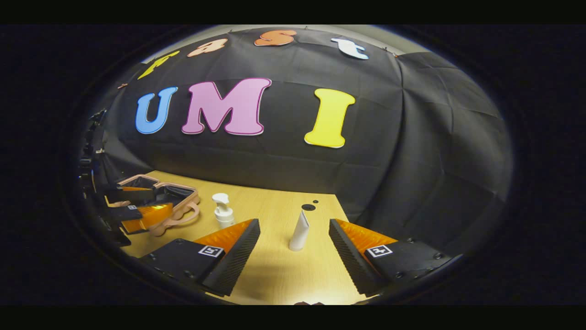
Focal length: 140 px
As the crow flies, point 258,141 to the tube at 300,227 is 0.384 m.
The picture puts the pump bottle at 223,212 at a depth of 0.287 m.
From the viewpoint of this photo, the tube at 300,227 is 0.278 m away.
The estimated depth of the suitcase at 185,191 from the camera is 0.405 m.
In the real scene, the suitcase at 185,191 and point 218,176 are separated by 0.201 m, point to point.
